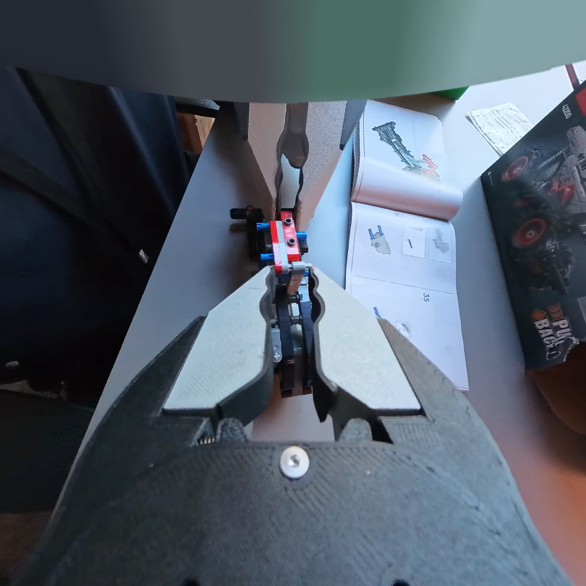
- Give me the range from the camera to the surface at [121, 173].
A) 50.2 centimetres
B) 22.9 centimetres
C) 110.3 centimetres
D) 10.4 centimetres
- B
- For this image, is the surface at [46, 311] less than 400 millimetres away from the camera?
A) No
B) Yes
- B
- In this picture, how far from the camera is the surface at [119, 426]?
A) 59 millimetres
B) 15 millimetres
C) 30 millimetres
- A
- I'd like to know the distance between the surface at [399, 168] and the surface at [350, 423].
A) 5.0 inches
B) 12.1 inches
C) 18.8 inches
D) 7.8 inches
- B
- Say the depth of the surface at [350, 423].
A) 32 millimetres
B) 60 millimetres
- B
